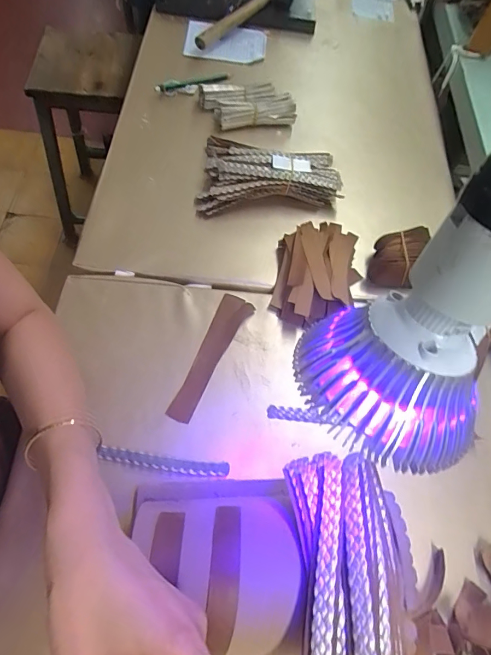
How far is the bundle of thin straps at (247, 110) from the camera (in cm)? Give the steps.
Endpoints: (200, 107), (296, 107)
Real span: about 15.2 cm
Apparent span = 296 - 200 = 96 px
Focal length: about 410 px
Distance = focal length * real span / apparent span = 410 * 15.2 / 96 = 64.9 cm
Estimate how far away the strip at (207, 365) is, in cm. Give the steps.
Endpoints: (241, 298), (179, 422)
Real span: about 15.9 cm
Apparent span = sqrt((241 - 179)^2 + (422 - 298)^2) = 139 px
Distance = focal length * real span / apparent span = 410 * 15.9 / 139 = 46.9 cm
